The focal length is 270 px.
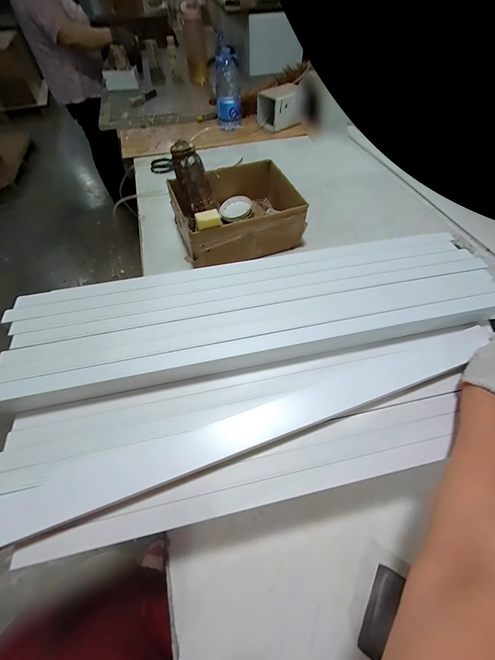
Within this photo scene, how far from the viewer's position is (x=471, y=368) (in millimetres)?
366

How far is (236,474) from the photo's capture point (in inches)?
13.27

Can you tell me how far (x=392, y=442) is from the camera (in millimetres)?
356

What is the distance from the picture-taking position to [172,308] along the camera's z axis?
0.425 m

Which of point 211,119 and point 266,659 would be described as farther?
point 211,119

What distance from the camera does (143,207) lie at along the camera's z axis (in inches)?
33.84

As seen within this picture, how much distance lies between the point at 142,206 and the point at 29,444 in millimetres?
747

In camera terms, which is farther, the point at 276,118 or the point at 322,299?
the point at 276,118

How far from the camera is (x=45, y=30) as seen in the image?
1209 millimetres

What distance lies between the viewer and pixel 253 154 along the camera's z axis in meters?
1.025

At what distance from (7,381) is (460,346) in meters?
0.653

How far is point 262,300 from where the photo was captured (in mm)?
431

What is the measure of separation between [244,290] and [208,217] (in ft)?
0.832

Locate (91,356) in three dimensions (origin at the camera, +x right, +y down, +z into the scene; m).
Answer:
(-0.223, 0.038, 0.381)

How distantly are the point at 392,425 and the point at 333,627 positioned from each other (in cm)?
28.1

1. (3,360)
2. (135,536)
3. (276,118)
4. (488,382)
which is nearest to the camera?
(135,536)

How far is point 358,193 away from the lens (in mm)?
918

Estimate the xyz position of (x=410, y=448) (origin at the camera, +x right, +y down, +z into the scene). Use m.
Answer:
(0.215, 0.157, 0.351)

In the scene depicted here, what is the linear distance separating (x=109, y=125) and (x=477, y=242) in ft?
4.527

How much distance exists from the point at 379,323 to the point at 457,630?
314 millimetres

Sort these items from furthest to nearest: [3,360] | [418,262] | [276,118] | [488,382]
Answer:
[276,118]
[418,262]
[3,360]
[488,382]

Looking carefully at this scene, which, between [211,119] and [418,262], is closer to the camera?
[418,262]

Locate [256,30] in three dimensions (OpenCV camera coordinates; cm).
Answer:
(5.0, -160.5, 142.8)
